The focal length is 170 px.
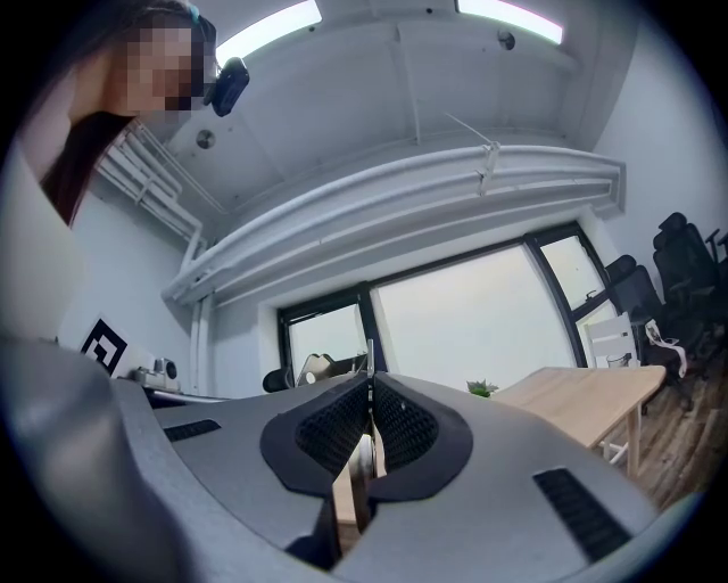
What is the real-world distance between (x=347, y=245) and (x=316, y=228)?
33.2cm

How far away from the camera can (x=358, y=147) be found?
1.609 metres

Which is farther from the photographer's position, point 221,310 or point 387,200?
point 221,310

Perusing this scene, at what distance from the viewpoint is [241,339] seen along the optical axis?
1325 millimetres

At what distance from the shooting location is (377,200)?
1.004 meters

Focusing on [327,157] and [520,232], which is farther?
[327,157]

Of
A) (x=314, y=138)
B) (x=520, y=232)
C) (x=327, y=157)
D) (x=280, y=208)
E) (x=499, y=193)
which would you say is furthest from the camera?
(x=327, y=157)

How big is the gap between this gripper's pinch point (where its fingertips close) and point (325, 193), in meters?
0.990

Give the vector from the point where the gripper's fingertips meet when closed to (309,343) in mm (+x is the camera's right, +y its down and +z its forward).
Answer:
(-541, 440, 1393)

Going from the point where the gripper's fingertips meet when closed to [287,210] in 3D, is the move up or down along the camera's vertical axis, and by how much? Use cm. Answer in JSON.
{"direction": "up", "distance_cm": 52.1}

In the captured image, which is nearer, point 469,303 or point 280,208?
point 280,208

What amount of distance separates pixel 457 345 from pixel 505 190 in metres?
1.296

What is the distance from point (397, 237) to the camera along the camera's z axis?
50.08 inches

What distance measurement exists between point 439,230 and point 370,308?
825 mm

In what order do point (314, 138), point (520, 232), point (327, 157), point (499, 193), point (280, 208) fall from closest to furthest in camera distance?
point (280, 208) → point (499, 193) → point (520, 232) → point (314, 138) → point (327, 157)

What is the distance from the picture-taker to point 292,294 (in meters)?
1.421

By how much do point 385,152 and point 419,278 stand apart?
4.707 ft

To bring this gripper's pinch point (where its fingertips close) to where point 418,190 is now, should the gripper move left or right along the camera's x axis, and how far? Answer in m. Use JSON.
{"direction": "right", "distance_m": 0.314}

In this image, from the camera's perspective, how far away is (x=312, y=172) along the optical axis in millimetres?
1723

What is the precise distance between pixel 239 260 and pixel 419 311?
1520mm

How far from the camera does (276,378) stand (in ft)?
3.313

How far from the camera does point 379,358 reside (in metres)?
1.266

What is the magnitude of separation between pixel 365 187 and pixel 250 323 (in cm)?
145.2

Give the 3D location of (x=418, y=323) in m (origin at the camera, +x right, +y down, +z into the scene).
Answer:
(0.402, 0.279, 1.367)

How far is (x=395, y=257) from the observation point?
1237 millimetres

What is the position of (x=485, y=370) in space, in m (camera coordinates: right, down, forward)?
(0.893, 0.622, 1.103)

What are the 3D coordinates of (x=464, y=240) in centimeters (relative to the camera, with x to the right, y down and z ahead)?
(73.3, -37.8, 119.3)
